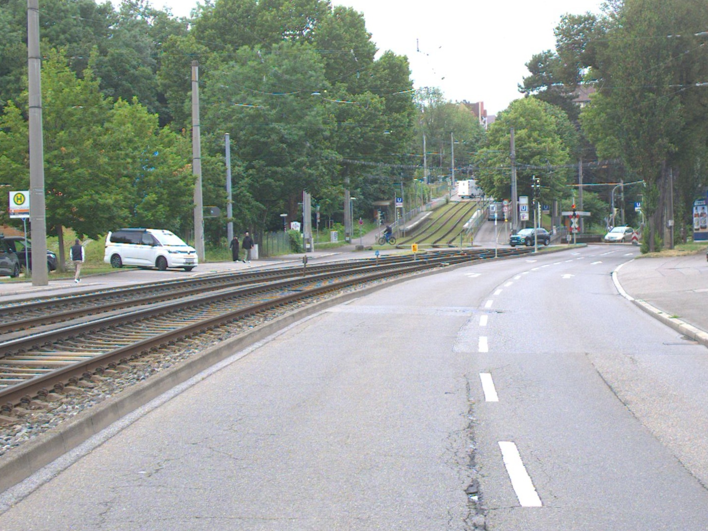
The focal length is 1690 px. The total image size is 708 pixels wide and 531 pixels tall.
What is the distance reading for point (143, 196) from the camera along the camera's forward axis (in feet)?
246

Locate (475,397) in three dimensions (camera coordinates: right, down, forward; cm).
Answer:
(114, 123, 1595)

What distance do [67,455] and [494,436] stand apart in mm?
3528

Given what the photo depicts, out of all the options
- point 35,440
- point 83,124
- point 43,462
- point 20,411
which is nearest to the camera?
point 43,462

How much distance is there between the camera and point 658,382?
683 inches

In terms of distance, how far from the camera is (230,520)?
901 cm

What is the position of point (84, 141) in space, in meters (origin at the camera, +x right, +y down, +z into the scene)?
(-11.89, -5.45, 74.97)

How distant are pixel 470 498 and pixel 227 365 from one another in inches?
355

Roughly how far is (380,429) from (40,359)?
26.2 feet

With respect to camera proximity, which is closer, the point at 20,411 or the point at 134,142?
the point at 20,411

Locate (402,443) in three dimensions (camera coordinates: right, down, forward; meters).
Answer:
(0.36, 1.28, 12.26)

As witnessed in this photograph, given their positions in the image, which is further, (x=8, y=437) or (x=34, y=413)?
(x=34, y=413)

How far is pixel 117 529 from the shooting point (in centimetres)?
874

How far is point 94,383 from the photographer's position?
17.0 m

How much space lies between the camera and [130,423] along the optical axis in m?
13.1

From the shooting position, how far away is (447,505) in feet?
31.8

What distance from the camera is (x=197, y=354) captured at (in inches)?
776

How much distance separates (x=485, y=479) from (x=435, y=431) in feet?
7.99

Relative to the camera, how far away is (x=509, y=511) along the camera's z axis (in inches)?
374

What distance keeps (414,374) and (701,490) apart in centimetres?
807

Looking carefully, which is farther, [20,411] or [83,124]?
[83,124]

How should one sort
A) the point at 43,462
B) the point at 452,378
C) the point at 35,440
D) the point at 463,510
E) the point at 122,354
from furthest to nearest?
the point at 122,354, the point at 452,378, the point at 35,440, the point at 43,462, the point at 463,510

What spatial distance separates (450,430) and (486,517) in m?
3.97
